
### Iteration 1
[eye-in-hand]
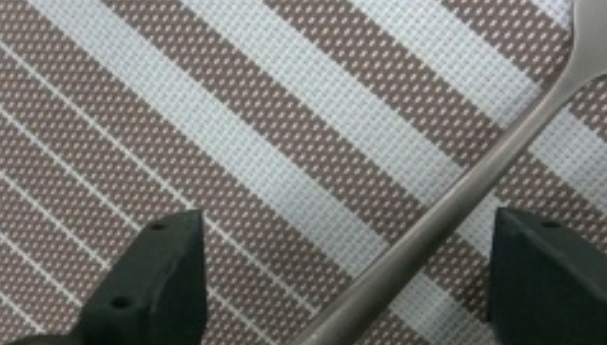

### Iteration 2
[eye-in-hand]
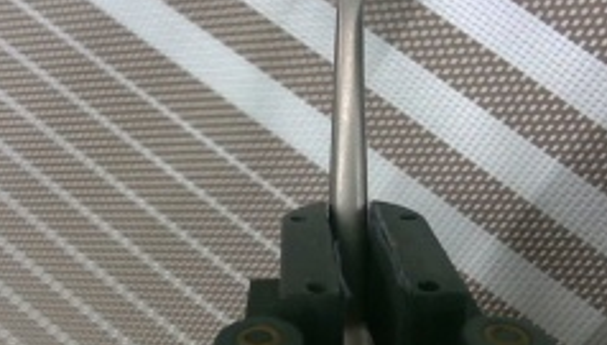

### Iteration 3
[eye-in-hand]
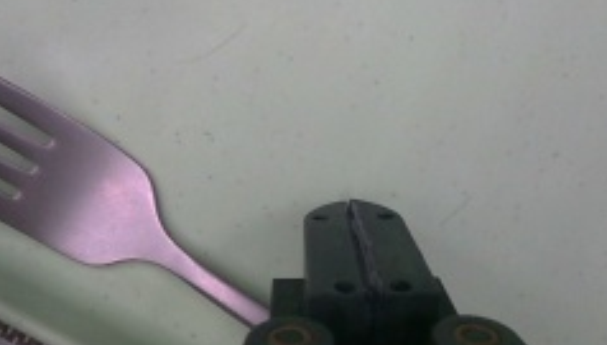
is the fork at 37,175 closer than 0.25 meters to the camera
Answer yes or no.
yes
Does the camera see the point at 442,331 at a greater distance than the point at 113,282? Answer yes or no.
no
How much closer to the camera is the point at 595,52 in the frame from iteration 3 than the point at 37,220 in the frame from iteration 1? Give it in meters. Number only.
0.022
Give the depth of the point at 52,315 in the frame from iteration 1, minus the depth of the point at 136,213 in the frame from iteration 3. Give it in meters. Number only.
0.031
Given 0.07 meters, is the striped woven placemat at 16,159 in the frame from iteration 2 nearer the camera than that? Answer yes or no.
no
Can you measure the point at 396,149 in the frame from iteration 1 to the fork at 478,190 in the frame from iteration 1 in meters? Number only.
0.020
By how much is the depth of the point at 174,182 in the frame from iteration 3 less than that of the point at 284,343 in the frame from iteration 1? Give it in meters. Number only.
0.021
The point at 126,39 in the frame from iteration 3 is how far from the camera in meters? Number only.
0.112
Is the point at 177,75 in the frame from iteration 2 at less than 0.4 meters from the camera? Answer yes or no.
yes
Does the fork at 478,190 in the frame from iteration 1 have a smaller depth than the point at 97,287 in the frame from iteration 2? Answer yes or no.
yes
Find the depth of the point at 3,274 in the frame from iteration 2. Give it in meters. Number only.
0.170
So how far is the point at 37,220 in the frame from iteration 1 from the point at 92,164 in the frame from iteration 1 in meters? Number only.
0.021
